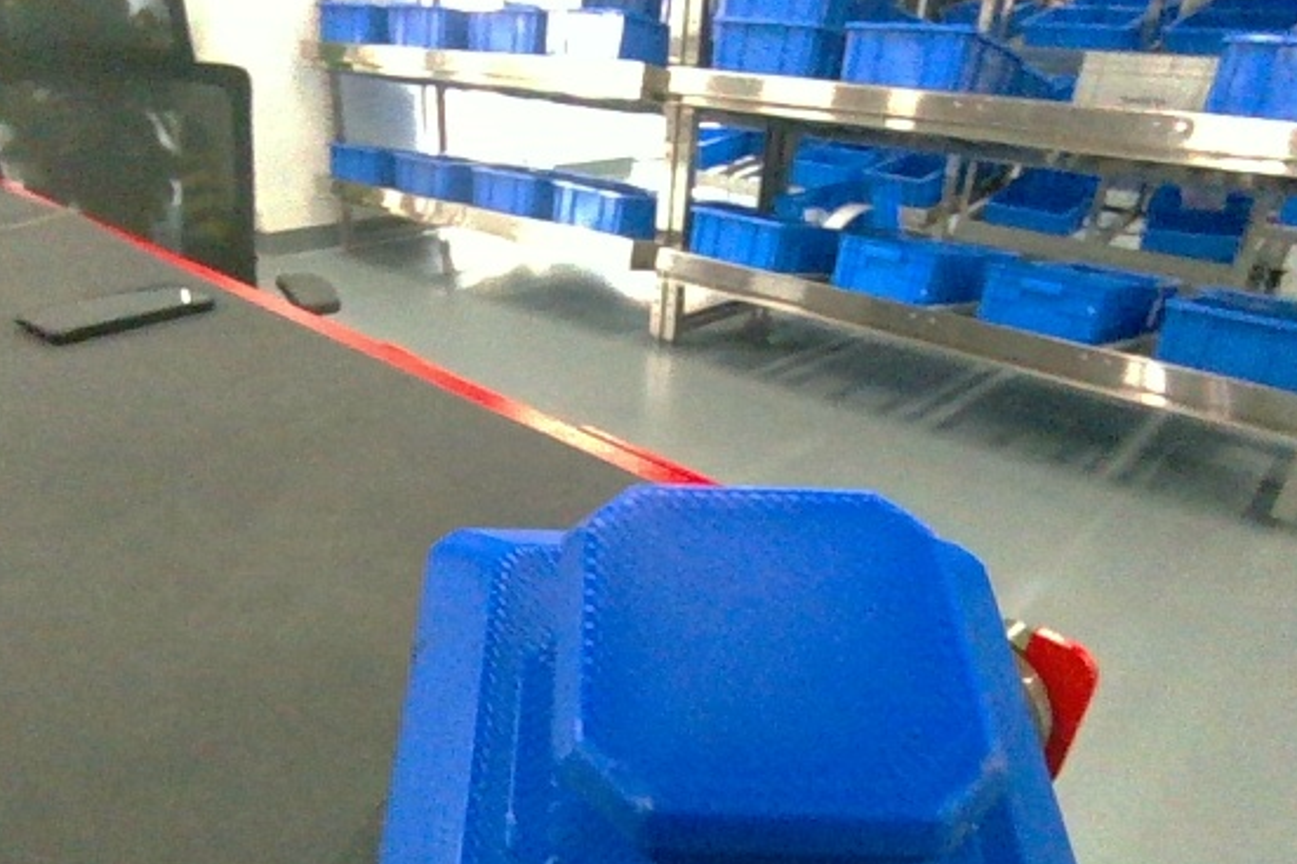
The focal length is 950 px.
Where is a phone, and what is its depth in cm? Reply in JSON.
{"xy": [116, 314], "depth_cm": 91.0}
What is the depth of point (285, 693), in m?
0.44
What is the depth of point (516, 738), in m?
0.07
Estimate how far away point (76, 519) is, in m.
0.58
